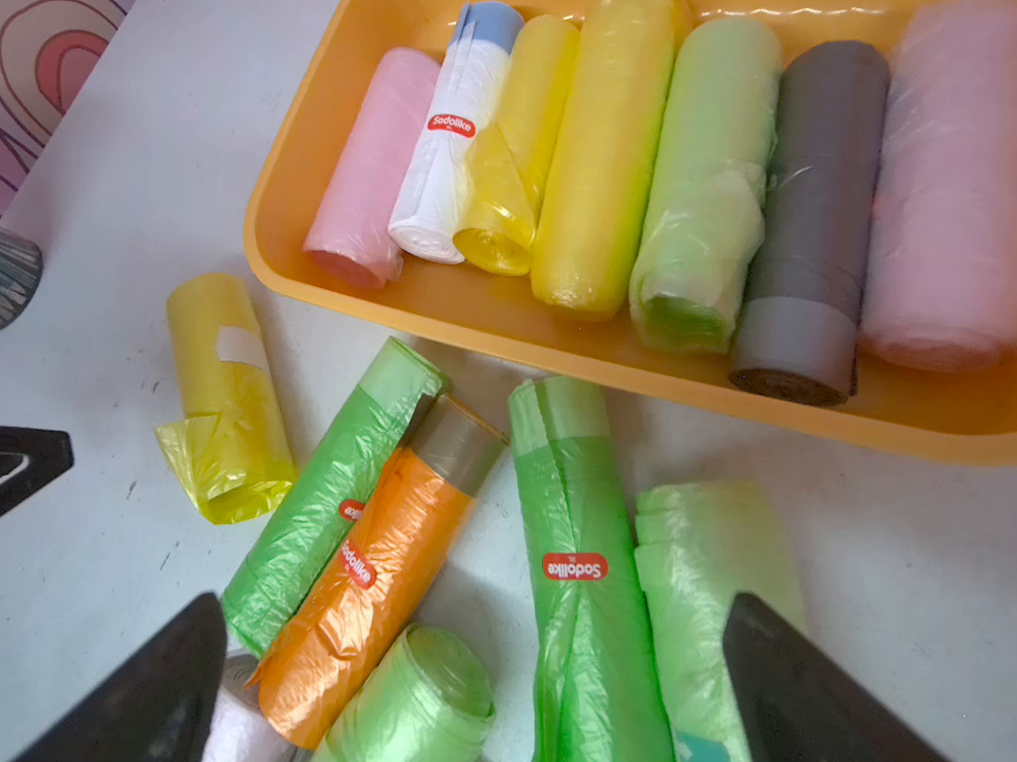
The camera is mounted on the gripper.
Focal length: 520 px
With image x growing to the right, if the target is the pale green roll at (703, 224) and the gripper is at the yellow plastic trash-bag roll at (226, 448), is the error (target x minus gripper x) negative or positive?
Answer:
Positive
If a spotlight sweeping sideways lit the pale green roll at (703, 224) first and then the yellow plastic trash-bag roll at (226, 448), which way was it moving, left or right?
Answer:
Left
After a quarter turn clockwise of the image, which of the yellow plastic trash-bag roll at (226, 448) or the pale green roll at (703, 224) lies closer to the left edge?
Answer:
The yellow plastic trash-bag roll
